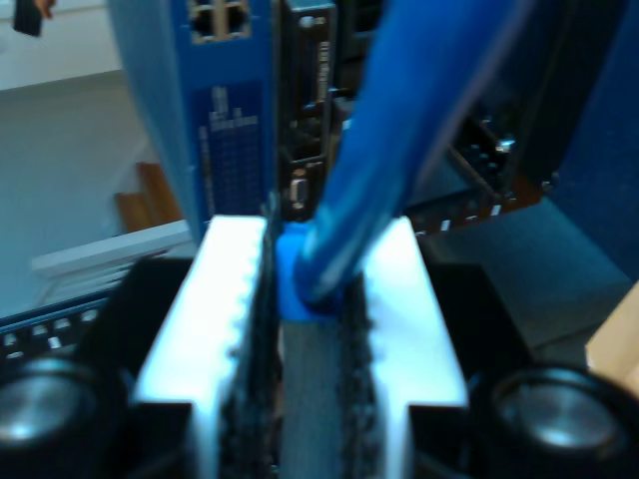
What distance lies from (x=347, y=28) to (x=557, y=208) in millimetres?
259

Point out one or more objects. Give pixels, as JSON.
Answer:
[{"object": "cable", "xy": [399, 131]}]

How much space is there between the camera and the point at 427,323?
79mm

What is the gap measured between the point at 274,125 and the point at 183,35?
66mm

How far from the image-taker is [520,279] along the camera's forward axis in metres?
1.036

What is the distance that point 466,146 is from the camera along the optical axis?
1.619 feet

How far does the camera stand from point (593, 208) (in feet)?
1.399

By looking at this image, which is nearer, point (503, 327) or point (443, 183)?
point (503, 327)

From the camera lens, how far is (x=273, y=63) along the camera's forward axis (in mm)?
285

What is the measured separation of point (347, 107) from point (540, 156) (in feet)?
0.612

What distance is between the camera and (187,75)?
277mm

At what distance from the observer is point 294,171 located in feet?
1.076

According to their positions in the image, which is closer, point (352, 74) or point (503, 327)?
point (503, 327)

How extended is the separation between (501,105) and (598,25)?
0.342ft

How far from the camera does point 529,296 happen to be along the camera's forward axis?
104.0 cm

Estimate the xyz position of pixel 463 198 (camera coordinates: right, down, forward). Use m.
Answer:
(0.105, -0.030, 0.465)

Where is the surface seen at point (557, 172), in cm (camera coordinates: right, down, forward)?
(17.0, -4.8, 45.0)

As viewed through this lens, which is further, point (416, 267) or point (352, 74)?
point (352, 74)
